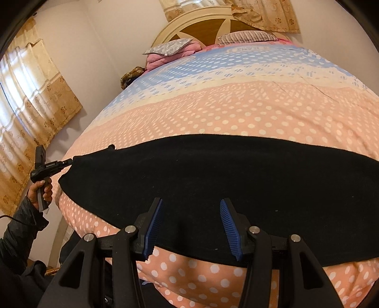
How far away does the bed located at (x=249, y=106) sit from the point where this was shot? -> ~0.215 m.
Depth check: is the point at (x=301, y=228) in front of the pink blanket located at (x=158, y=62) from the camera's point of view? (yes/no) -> Yes.
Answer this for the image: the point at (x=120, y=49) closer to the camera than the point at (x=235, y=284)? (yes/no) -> No.
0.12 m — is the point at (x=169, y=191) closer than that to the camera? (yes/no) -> No.
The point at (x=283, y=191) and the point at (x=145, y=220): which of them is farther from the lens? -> The point at (x=283, y=191).
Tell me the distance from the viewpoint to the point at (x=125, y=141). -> ~0.355 m.
